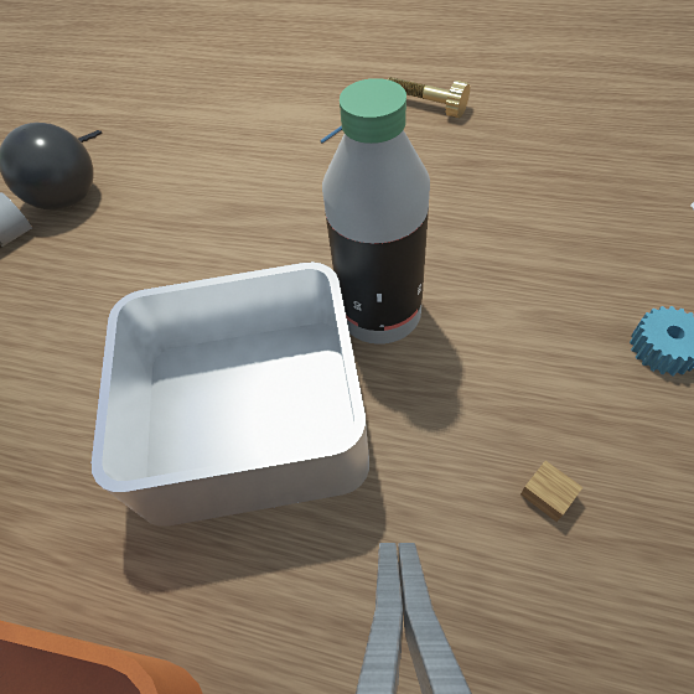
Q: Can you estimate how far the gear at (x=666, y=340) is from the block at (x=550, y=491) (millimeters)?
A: 122 mm.
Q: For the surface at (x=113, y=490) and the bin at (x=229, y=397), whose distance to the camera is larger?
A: The bin at (x=229, y=397).
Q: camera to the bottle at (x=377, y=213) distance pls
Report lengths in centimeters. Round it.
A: 26 cm.
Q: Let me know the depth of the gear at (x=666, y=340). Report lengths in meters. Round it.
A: 0.32 m.
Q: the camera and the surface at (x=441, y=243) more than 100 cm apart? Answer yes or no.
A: No.
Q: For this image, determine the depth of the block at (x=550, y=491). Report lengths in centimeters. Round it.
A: 28 cm.
